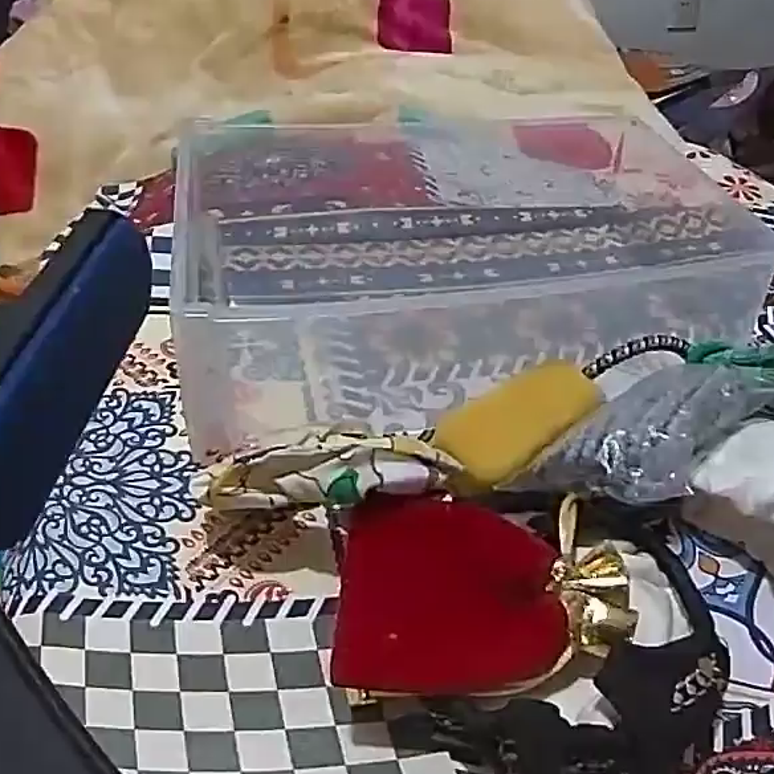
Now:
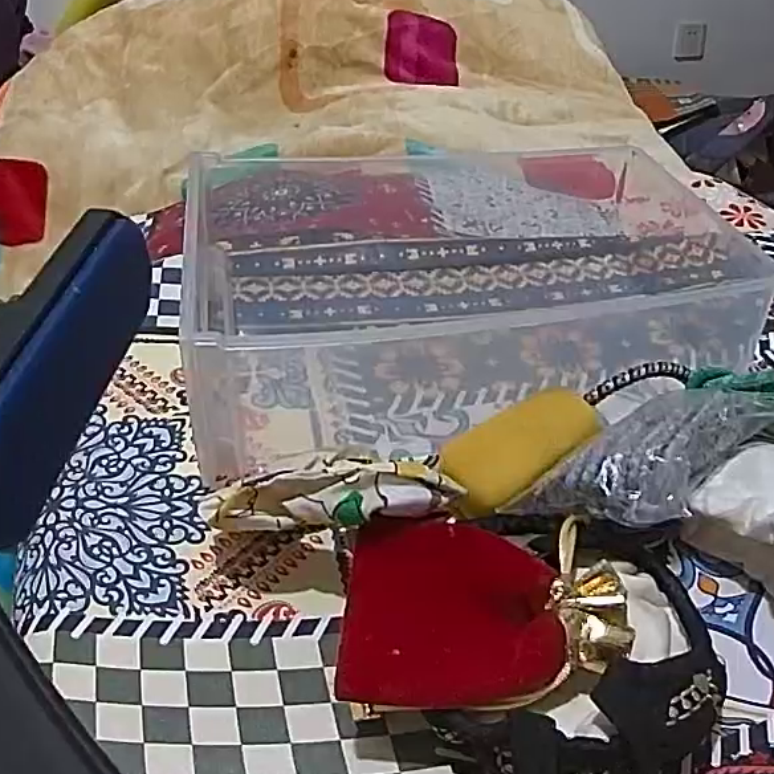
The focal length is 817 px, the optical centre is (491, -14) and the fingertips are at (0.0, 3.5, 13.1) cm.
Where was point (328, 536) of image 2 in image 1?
[321, 513]
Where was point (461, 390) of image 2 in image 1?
[457, 363]
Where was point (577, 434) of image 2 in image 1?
[576, 409]
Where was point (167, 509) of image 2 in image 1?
[157, 486]
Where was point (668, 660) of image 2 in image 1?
[671, 644]
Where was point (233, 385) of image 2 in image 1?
[225, 357]
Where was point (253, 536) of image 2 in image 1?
[245, 513]
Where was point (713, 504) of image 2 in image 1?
[715, 482]
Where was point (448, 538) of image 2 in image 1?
[445, 516]
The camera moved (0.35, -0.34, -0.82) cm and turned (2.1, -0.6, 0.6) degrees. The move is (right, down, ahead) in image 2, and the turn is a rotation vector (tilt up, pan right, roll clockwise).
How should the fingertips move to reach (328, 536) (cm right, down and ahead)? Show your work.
Same point in image 1: (321, 513)
Lens distortion: too large to triangulate
Depth by eye ≈ 25.0 cm
Right of the camera ≈ -6.1 cm
Down from the camera ≈ 20.6 cm
Offset = (right, down, depth) − fingertips = (-6.1, 20.6, 25.0) − (0.0, 3.5, 13.1) = (-6.1, 17.1, 11.9) cm
Would closing now pinch that exact spot? no
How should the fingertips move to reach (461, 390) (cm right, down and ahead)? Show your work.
Same point in image 1: (457, 363)
Lens distortion: too large to triangulate
Depth by eye ≈ 29.5 cm
Right of the camera ≈ -1.2 cm
Down from the camera ≈ 16.0 cm
Offset = (right, down, depth) − fingertips = (-1.2, 16.0, 29.5) − (0.0, 3.5, 13.1) = (-1.2, 12.5, 16.4) cm
Would closing now pinch that exact spot? no
